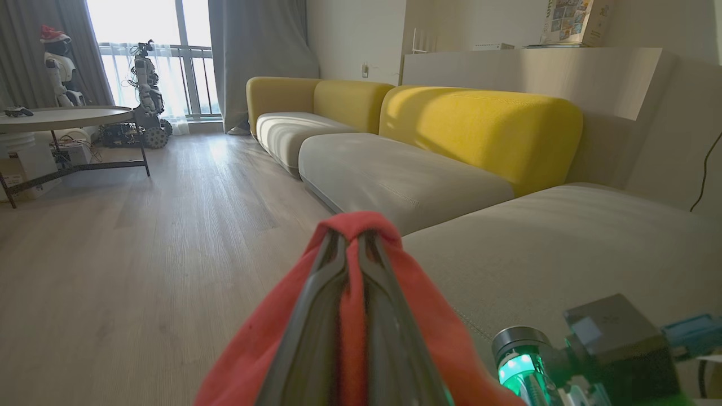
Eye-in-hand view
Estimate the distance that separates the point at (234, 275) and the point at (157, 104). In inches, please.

about 98.4 inches

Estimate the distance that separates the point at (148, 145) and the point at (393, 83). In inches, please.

about 93.0 inches

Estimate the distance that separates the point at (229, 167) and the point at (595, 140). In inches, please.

about 88.8 inches

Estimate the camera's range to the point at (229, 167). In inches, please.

about 85.0 inches

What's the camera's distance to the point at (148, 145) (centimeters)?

about 259.3 centimeters

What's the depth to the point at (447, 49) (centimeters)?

about 206.8 centimeters

